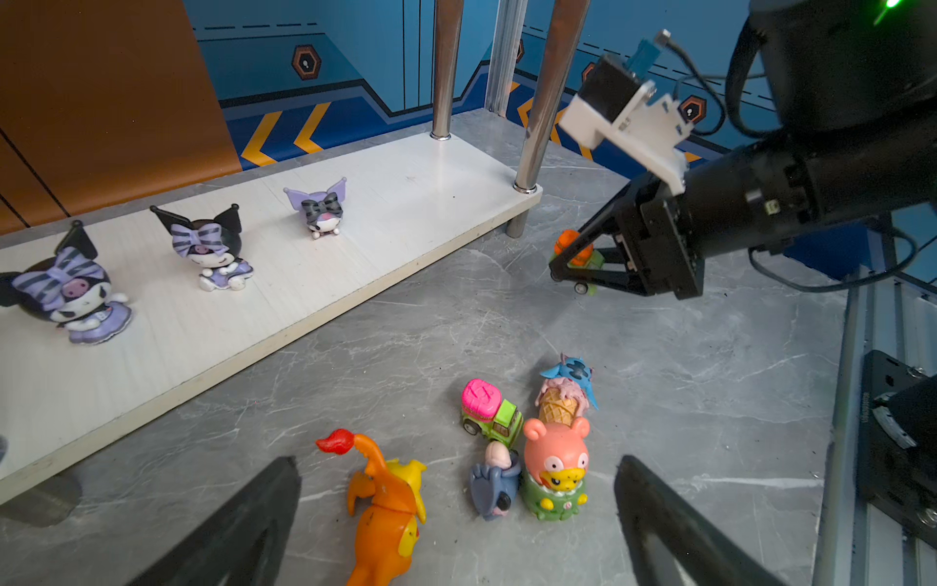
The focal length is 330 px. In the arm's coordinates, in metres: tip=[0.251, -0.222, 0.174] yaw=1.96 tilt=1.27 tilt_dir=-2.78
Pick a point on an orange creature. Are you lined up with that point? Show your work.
Orange creature: pixel (388, 532)
Going straight down, the gripper lands at: (425, 574)
Error right in the picture: about -0.024 m
Error up in the picture: about 0.013 m
Picture right, in the arm's axes = (cos(yaw), sin(yaw)) = (cos(1.96), sin(1.96)) = (-0.379, 0.925)
Picture up, in the arm's axes = (-sin(yaw), cos(yaw)) = (-0.925, -0.379)
Move = error right * picture right + error up * picture up = -0.024 * (-0.379, 0.925) + 0.013 * (-0.925, -0.379) = (-0.003, -0.027) m
New position = tip + move = (0.251, -0.222) + (-0.003, -0.027) = (0.248, -0.249) m
Length of the move = sqrt((-0.003)^2 + (-0.027)^2) = 0.027 m
Lined up (within 0.02 m)? 0.027 >= 0.02, so no
